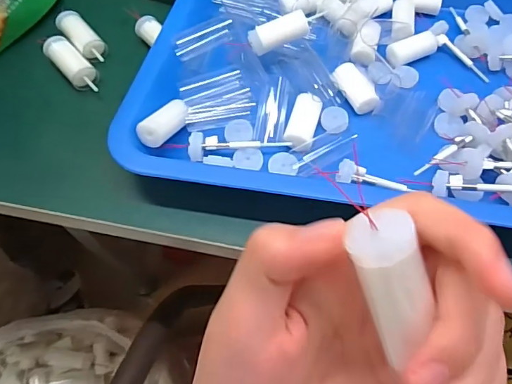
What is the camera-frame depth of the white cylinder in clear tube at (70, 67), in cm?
35.1
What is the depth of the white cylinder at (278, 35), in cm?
34.4
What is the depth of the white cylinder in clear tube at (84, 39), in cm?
36.8
